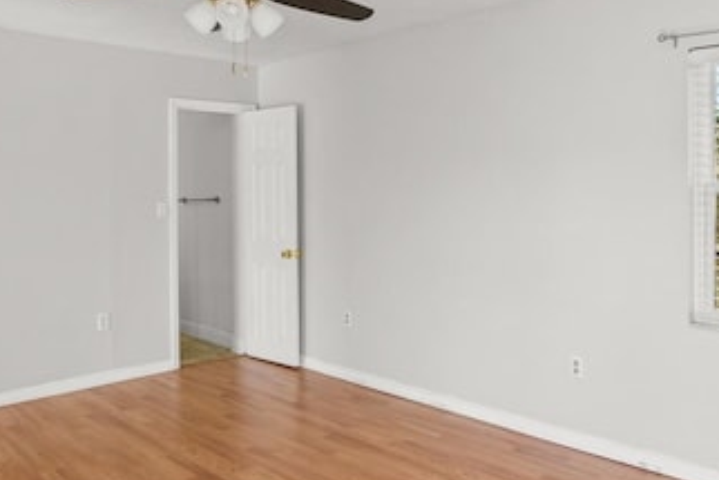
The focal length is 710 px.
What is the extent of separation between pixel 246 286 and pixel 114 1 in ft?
9.07

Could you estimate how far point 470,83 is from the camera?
14.0 ft

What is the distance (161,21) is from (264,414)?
8.33ft

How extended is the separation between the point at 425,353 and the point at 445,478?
1.27m

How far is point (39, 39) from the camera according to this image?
191 inches

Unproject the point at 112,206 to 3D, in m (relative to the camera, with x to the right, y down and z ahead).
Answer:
(-1.76, -0.25, 5.25)

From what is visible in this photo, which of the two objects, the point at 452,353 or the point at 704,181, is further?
the point at 452,353

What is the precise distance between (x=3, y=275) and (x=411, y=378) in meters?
2.77

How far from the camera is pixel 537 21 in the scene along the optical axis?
3.86 m

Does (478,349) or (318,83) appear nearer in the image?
(478,349)

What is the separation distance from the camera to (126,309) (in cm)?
538

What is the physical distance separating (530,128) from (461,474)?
1901 millimetres

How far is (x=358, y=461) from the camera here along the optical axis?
3766mm

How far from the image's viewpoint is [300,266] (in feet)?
18.5

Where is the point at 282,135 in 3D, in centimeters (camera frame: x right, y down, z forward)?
(-59, -84, 562)

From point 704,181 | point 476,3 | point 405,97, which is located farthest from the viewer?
point 405,97

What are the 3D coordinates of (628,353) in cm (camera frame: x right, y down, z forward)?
(139, 58, 358)

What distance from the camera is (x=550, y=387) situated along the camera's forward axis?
13.0 feet

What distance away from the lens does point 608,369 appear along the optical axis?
3.67 meters

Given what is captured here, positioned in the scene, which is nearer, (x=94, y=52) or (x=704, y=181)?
(x=704, y=181)

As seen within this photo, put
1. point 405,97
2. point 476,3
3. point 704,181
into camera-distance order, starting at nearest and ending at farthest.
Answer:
point 704,181, point 476,3, point 405,97

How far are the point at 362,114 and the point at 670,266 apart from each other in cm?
248

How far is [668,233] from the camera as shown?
3.37m
